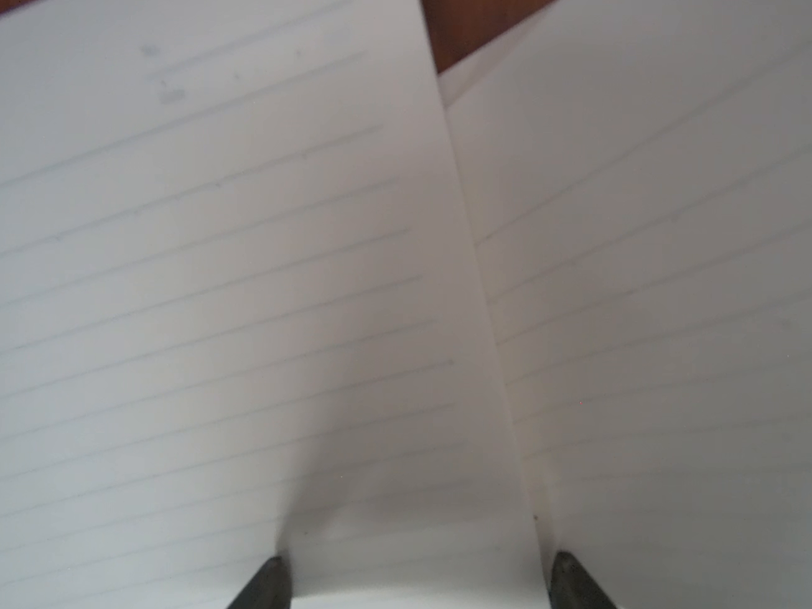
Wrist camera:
Operator: To bring the notebook at [233, 321] toward the page at [735, 235], should the gripper drag it leftward in the image?
Robot: No
Operator: If the page at [735, 235] and the notebook at [233, 321] traded places, would the page at [735, 235] end up to the left or right of the notebook at [233, 321]?
Robot: Left
